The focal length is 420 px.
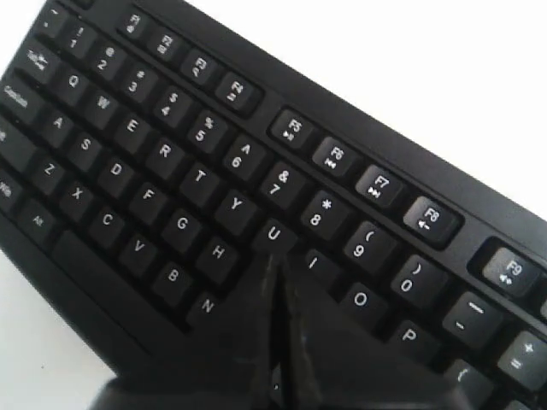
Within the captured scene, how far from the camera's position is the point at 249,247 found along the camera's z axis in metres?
0.159

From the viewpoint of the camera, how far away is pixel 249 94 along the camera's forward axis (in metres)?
0.164

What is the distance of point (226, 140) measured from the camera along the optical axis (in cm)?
16.7

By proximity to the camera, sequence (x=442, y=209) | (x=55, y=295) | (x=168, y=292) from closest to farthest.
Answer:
(x=442, y=209) → (x=168, y=292) → (x=55, y=295)

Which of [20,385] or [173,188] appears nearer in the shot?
[173,188]

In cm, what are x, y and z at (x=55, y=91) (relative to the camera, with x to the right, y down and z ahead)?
(-9.8, -4.3, 19.1)

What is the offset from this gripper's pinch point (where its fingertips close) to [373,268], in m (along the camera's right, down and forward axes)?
(0.033, -0.006, 0.025)

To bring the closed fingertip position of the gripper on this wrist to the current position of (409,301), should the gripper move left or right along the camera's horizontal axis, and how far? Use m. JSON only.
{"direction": "right", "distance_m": 0.044}

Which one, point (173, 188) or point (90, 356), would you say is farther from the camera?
point (90, 356)

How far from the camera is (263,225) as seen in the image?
0.159 meters

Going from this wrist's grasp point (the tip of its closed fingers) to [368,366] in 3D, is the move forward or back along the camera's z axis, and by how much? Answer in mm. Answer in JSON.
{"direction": "back", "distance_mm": 58}

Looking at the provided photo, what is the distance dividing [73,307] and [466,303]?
158 mm

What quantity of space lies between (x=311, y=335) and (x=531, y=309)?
3.68 inches

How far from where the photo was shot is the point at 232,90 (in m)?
0.166

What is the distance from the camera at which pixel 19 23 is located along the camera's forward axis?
218mm

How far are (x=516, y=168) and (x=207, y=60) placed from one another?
124 mm

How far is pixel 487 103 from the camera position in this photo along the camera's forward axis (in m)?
0.157

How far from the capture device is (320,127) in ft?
0.515

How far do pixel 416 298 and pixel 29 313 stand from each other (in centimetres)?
18.1

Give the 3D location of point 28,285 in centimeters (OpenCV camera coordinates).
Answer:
(-11.9, 4.8, 20.8)

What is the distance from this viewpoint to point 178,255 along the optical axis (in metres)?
0.168

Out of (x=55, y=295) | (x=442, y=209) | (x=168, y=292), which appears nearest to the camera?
(x=442, y=209)

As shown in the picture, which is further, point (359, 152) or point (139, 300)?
point (139, 300)

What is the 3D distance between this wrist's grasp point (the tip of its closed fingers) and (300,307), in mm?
37

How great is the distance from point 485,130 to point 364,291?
7.5cm

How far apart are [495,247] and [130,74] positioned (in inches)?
6.09

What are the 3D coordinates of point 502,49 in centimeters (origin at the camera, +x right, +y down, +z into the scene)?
(8.5, -5.2, 15.8)
